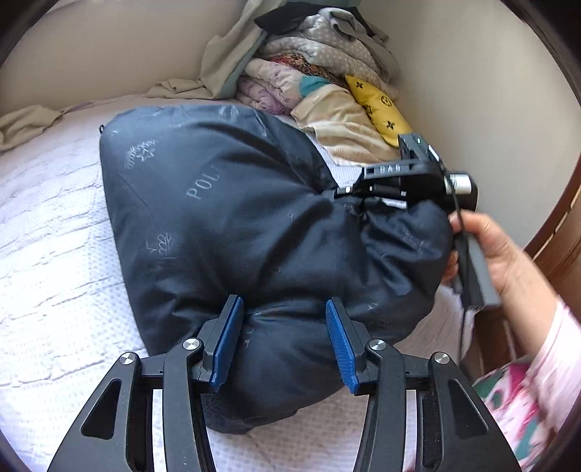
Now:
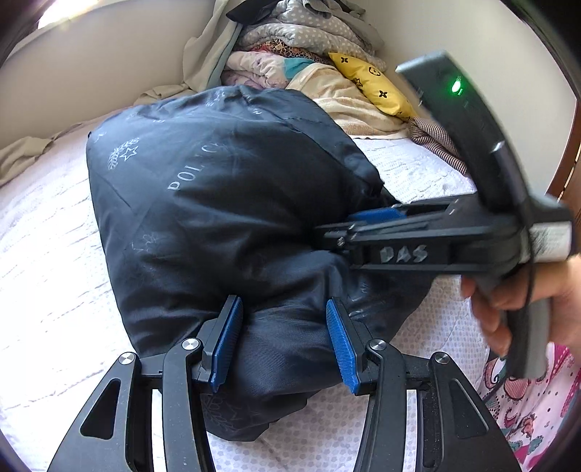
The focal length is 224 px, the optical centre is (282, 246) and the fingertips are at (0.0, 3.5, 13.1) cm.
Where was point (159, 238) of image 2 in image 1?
[172, 239]
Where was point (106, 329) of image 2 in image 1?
[109, 323]
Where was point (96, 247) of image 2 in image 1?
[100, 239]
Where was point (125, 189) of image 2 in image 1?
[142, 190]
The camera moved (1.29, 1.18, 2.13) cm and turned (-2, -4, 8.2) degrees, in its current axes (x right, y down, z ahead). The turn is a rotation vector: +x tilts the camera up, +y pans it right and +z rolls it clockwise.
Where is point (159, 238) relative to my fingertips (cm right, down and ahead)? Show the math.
Match in image 1: (172, 239)
Lens distortion: too large to triangulate
Estimated depth ~ 10.3 cm
Right of the camera ~ -6.3 cm
Down from the camera ~ -0.5 cm
Offset = (right, down, depth) - fingertips = (-6.3, -0.5, 10.3) - (0.0, 3.5, 13.1) = (-6.3, -4.0, -2.8) cm
Between the fingers? no
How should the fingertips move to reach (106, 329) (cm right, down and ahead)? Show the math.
Match in image 1: (109, 323)
Lens distortion: too large to triangulate
Estimated depth ~ 11.9 cm
Right of the camera ~ -13.1 cm
Down from the camera ~ 6.2 cm
Offset = (right, down, depth) - fingertips = (-13.1, 6.2, 11.9) - (0.0, 3.5, 13.1) = (-13.1, 2.7, -1.2) cm
Between the fingers? no
